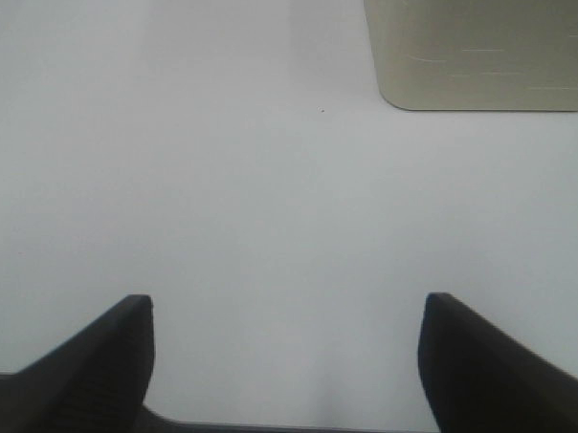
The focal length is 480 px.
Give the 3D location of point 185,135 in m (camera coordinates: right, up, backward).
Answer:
(-0.093, 0.073, -0.426)

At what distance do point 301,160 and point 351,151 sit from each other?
0.150ft

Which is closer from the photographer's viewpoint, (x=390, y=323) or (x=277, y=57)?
(x=390, y=323)

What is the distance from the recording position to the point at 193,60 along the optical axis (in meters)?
0.482

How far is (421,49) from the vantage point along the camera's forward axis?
38.7 centimetres

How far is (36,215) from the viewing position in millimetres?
374

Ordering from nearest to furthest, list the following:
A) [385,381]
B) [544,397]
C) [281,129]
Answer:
[544,397]
[385,381]
[281,129]

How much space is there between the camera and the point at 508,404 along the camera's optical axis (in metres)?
0.080

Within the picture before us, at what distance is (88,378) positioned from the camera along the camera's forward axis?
83mm

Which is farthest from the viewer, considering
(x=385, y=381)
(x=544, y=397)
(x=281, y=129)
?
(x=281, y=129)

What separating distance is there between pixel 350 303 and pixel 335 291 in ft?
0.046

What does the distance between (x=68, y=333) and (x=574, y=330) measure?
344 millimetres

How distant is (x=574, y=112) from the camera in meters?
0.454

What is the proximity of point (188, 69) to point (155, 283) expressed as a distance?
0.766ft

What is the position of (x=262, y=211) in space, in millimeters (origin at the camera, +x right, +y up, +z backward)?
(-21, 4, -385)

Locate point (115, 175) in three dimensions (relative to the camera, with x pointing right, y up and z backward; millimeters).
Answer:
(-144, 34, -398)

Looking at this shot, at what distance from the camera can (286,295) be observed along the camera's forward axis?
34.6 centimetres

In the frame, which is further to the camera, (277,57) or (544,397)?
(277,57)

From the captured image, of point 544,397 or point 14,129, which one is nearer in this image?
point 544,397

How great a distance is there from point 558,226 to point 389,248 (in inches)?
5.46

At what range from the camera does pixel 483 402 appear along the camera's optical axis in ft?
0.295

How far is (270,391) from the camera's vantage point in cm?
31.0
